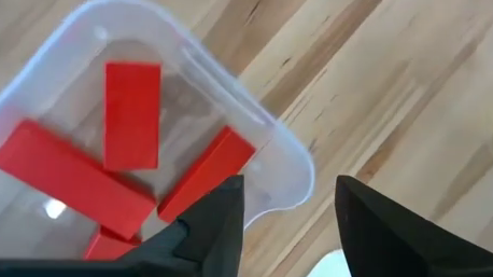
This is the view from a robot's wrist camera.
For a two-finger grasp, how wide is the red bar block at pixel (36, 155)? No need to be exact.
0.03 m

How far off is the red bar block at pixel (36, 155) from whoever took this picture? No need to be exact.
0.19 m

